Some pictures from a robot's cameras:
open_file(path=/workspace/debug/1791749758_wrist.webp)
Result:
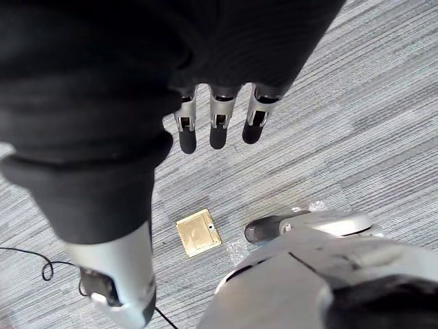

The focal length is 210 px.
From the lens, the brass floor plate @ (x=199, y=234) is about sixty-three centimetres away.
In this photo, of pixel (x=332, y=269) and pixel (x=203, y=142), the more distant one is pixel (x=203, y=142).
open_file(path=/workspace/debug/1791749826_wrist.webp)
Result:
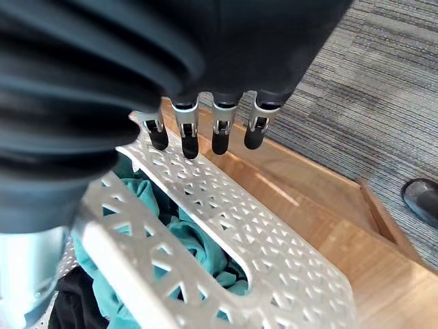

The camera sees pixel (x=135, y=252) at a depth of eight centimetres.
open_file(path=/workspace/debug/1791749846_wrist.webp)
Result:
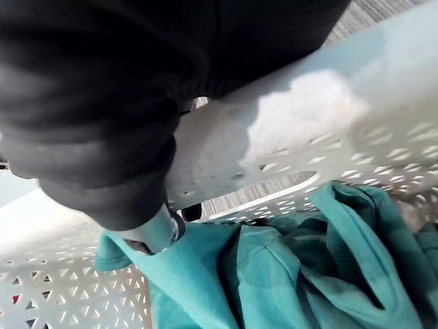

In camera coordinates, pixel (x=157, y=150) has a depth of six centimetres.
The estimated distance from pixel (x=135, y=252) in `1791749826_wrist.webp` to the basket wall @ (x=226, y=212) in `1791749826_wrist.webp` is nine centimetres.
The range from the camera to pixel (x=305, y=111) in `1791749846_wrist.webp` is seven centimetres.
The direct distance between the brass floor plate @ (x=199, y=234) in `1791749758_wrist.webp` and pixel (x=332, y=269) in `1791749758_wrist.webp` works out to fifty-four centimetres.
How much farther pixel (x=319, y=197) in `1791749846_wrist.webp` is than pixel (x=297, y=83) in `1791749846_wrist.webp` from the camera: seven centimetres.
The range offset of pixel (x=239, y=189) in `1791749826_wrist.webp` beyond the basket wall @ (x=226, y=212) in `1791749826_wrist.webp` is three centimetres.
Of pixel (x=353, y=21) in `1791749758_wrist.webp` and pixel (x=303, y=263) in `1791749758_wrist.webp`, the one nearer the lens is pixel (x=303, y=263) in `1791749758_wrist.webp`.
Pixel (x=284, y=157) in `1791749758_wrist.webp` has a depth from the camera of sixty centimetres.
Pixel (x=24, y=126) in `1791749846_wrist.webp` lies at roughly four centimetres from the camera.
